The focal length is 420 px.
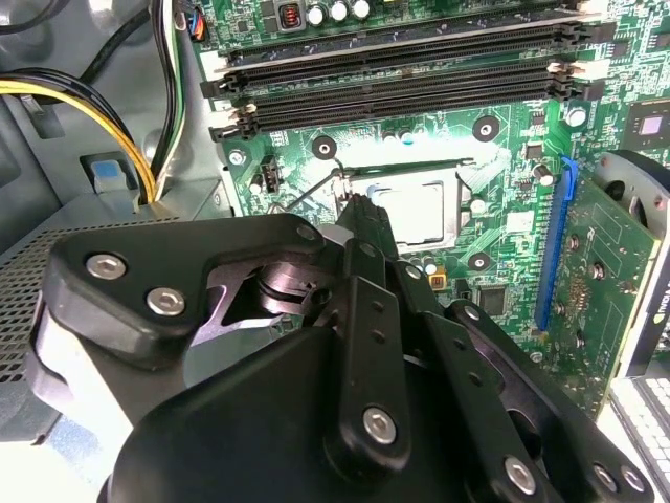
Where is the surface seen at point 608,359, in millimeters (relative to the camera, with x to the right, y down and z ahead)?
(114, 46, 170)

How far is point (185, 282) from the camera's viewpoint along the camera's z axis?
78 millimetres

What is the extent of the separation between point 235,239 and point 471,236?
15.7cm

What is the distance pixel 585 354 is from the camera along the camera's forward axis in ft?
0.624

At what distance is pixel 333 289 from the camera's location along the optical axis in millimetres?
107

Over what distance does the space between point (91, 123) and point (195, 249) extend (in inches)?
6.59

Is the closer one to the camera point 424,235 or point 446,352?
point 446,352

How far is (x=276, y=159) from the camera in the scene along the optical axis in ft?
0.671

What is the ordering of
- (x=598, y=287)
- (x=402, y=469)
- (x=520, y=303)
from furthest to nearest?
(x=520, y=303)
(x=598, y=287)
(x=402, y=469)

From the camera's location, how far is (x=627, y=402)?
0.242 m

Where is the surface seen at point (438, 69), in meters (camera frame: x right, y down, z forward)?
(0.044, -0.077, 0.176)

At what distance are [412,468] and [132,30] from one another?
0.203 metres

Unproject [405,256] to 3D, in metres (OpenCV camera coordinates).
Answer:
(0.039, 0.004, 0.229)

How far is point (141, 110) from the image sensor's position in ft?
0.670

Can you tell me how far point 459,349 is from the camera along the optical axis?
93mm

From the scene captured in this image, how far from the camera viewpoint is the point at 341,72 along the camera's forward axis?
0.574ft

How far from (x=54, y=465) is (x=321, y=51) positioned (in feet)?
0.504

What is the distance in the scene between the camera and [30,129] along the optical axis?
214mm

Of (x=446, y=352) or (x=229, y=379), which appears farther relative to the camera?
(x=446, y=352)

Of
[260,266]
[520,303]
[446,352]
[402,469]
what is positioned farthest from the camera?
[520,303]

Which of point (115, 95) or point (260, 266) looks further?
point (115, 95)

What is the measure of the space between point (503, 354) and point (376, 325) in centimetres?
4.2

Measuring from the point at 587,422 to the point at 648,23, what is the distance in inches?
6.35
